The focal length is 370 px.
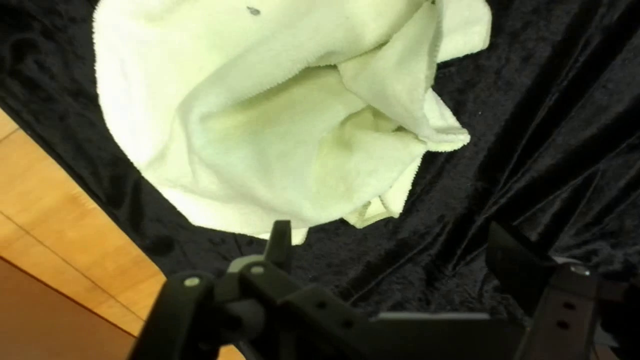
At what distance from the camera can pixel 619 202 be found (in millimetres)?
350

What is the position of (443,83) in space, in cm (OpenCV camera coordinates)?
(9.1, -7.3, 27.4)

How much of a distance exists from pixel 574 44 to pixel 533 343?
27.6 cm

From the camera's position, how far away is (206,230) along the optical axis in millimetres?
311

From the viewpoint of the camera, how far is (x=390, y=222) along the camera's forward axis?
32.9 cm

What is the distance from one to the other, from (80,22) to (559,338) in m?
0.285

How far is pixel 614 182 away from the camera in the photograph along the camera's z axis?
337 mm

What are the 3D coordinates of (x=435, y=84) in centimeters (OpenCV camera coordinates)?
(8.6, -7.2, 27.3)

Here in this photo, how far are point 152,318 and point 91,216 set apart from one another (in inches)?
9.70

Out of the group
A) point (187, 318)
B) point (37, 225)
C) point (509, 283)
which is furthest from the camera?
point (37, 225)

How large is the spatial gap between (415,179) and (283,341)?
0.238 meters

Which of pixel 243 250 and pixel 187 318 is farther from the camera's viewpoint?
pixel 243 250

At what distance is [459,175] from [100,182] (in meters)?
0.289

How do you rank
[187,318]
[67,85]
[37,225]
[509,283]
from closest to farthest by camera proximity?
[187,318], [509,283], [67,85], [37,225]

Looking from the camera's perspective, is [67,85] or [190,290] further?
[67,85]

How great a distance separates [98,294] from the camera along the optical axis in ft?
1.090

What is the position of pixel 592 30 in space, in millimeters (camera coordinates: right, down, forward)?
(196, -109, 266)

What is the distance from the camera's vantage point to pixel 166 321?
0.297 ft

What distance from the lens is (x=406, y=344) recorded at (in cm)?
7.7

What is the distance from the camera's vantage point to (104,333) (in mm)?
339

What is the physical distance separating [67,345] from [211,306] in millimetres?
290

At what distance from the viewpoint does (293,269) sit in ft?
1.124
